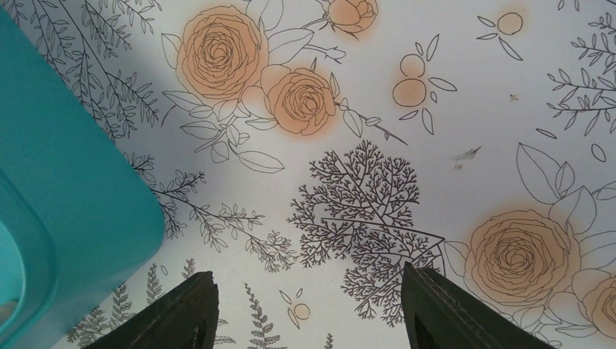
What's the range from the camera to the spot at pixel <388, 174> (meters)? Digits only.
0.126
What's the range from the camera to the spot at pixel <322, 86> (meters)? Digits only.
0.127
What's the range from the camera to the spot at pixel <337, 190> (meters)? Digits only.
0.130
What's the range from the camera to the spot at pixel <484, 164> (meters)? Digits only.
0.120
